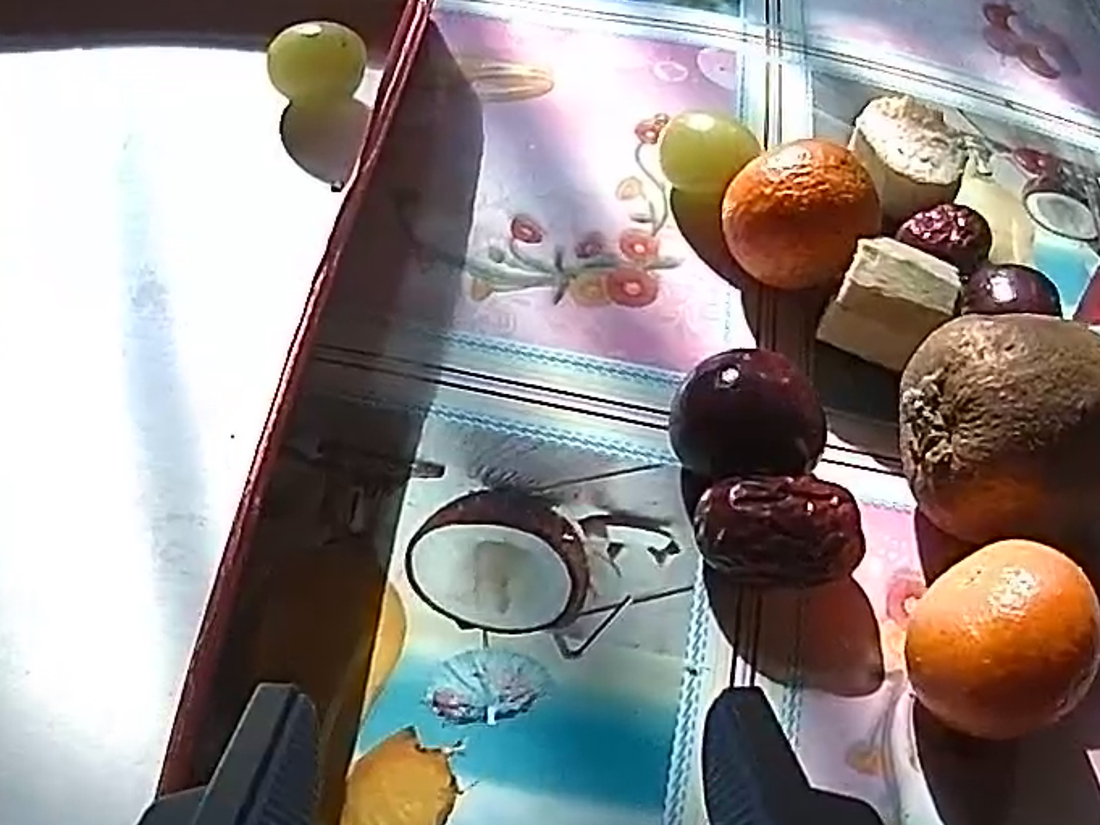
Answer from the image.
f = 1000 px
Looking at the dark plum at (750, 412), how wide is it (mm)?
30 millimetres.

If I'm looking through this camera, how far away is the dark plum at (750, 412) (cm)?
18.3 centimetres.

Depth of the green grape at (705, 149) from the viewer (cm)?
23.2 centimetres.

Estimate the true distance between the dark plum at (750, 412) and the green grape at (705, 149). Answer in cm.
8.3 centimetres.

